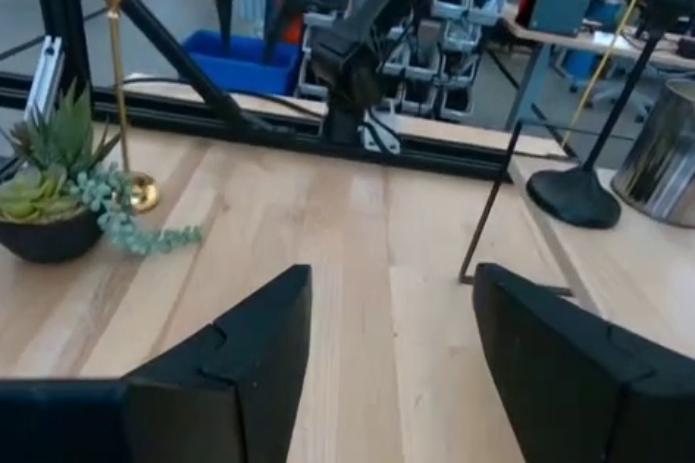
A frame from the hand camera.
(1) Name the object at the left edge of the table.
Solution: A potted succulent plant
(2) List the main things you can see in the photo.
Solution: A wooden table, a succulent plant in a dark pot, a blue bin, metal stands, a shiny metal container and two black gripper fingers are in view.
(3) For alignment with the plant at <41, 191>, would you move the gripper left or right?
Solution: Left.
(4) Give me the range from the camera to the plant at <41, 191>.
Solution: 38.8 centimeters.
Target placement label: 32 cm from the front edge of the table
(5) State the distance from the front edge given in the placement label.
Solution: 32 cm
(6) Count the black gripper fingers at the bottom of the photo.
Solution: There are two black gripper fingers.
